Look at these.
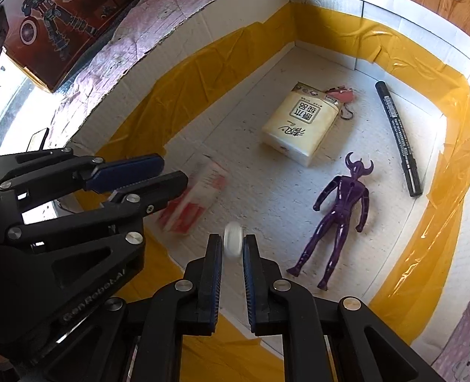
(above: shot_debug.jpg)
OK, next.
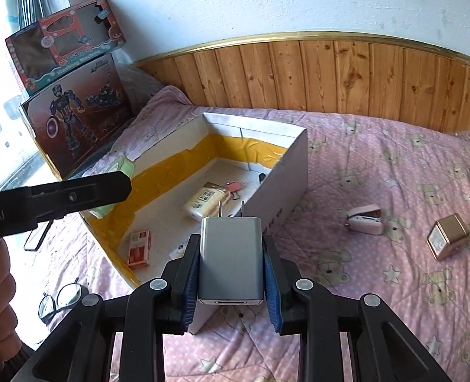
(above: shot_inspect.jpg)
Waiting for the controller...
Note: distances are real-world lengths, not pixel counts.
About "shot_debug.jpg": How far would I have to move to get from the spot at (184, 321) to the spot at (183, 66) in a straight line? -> 17.5 cm
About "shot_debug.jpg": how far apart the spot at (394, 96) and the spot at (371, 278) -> 20.0 cm
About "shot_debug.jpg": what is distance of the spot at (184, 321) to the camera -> 6.7 cm
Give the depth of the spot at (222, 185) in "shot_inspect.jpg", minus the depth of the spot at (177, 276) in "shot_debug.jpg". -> 26.7 cm
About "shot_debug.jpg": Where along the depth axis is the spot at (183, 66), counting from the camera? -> 16.2 cm
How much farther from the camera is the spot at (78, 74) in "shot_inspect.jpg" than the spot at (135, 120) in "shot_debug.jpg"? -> 45.5 cm
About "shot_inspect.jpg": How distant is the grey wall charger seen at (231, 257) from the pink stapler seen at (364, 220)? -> 27.7 cm
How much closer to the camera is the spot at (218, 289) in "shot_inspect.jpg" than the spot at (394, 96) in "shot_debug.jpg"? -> 10.6 cm
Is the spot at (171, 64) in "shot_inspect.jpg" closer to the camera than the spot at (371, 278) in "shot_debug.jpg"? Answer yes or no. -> no
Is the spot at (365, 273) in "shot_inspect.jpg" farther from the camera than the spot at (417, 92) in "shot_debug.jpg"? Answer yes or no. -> yes
